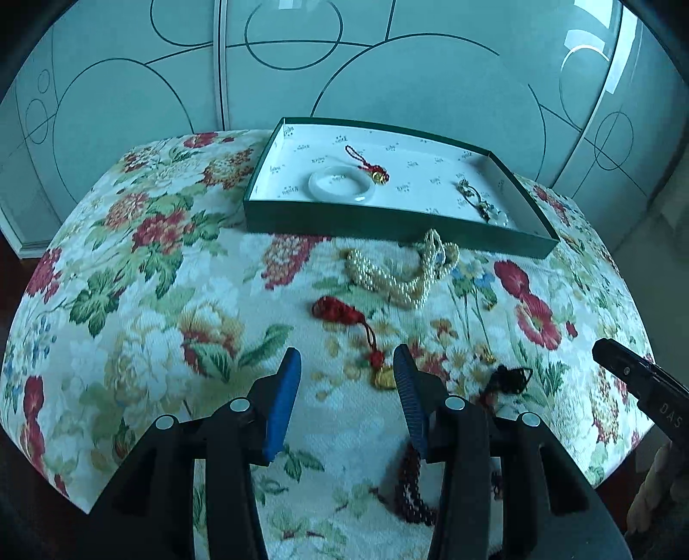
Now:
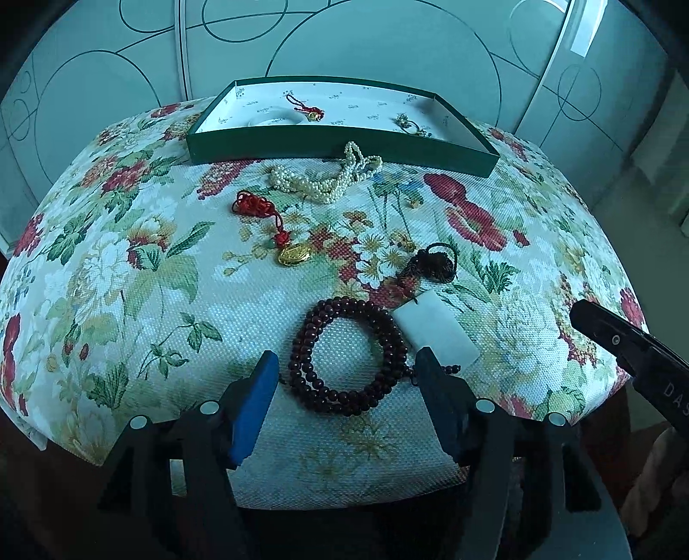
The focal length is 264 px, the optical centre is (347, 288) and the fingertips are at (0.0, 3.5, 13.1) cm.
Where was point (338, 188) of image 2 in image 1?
[424, 291]
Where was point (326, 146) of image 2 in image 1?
[404, 231]
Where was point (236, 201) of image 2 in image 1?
[317, 304]
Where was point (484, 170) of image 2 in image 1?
[543, 253]
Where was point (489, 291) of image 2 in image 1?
[547, 394]
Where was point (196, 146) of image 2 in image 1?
[256, 214]
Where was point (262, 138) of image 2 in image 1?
[337, 217]
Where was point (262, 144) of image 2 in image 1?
[335, 223]
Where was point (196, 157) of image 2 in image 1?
[253, 225]
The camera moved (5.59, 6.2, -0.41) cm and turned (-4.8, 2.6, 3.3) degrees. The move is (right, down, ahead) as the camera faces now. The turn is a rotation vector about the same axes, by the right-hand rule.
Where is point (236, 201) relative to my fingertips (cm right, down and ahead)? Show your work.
In image 1: (317, 304)
Lens distortion: too large to triangulate
Depth ~ 17.5 cm
Right of the camera ~ -8.2 cm
Down from the camera ~ -6.4 cm
Offset = (right, down, depth) - fingertips = (-8.2, -6.4, 17.5) - (0.0, 3.5, 13.1) = (-8.2, -9.9, 4.4) cm
Between the fingers? no
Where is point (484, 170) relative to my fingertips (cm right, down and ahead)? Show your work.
In image 1: (543, 253)
Lens distortion: too large to triangulate
Depth ~ 25.3 cm
Right of the camera ~ 15.8 cm
Down from the camera ~ -13.6 cm
Offset = (right, down, depth) - fingertips = (15.8, -13.6, 25.3) - (0.0, 3.5, 13.1) = (15.8, -17.1, 12.2) cm
Between the fingers? no
